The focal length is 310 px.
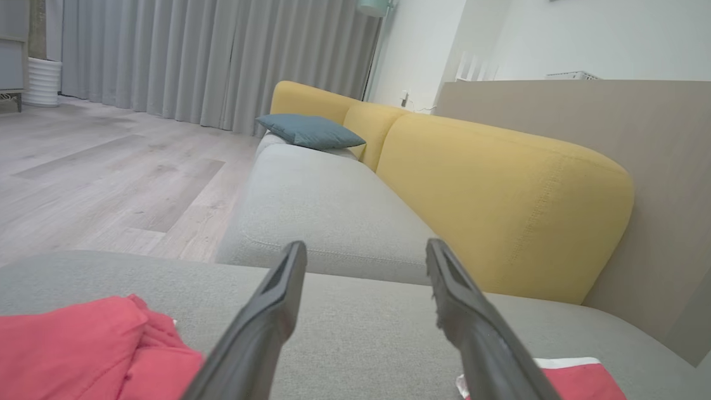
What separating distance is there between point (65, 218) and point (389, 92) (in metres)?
2.374

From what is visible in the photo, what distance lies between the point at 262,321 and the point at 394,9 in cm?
364.8

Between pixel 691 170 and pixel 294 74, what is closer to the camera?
pixel 691 170

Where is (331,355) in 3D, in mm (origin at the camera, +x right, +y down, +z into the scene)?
(-24, 159, 305)

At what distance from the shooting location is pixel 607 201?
0.664 m

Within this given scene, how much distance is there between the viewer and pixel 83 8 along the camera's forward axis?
2.942 m

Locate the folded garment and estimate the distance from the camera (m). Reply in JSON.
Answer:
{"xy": [582, 395], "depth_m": 0.261}

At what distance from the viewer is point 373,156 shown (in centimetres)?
179.6

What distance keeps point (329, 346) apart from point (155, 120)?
3.501 m

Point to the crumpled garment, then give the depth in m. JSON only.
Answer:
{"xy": [66, 367], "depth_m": 0.182}

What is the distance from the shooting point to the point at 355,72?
363.7cm

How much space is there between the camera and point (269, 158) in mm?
1224

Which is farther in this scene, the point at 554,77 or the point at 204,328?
the point at 554,77

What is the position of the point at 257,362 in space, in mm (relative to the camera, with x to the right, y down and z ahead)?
(-21, 34, 63)

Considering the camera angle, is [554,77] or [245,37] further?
[245,37]

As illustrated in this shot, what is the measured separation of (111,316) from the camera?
0.220 m

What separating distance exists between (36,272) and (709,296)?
3.784ft

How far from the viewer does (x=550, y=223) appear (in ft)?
2.141

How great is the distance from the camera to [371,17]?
11.490 feet

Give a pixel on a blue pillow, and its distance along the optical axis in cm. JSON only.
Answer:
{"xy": [310, 129], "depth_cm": 171.1}
